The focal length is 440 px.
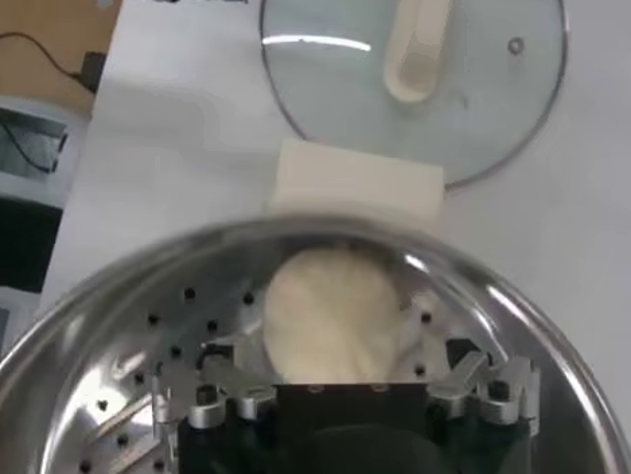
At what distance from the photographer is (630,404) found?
40.4 centimetres

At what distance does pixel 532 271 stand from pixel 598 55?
210 mm

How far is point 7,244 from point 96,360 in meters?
0.696

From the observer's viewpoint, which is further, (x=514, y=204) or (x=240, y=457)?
(x=514, y=204)

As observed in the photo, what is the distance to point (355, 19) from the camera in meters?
0.404

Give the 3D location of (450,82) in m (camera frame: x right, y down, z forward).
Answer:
(0.122, -0.140, 0.402)

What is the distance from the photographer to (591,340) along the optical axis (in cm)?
40.4

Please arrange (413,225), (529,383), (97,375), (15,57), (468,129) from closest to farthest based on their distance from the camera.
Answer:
(529,383), (413,225), (97,375), (468,129), (15,57)

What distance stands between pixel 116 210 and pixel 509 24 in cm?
39.4

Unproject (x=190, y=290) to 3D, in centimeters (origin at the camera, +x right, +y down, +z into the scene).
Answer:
(-7.2, 3.1, 25.6)

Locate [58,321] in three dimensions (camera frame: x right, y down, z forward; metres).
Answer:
(-0.105, 0.034, 0.179)

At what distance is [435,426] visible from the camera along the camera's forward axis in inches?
5.70

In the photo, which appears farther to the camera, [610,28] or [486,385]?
[610,28]

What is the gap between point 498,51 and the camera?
40.2 cm

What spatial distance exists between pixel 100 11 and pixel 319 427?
131.0cm

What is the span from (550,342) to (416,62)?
234 mm

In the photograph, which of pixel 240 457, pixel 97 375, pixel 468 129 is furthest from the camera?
pixel 468 129

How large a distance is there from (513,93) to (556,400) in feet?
0.939

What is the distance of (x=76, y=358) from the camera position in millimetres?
241

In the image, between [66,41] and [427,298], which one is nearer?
[427,298]

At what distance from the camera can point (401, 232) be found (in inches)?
8.78

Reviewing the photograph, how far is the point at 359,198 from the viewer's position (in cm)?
20.3

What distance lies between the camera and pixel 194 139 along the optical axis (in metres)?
0.403
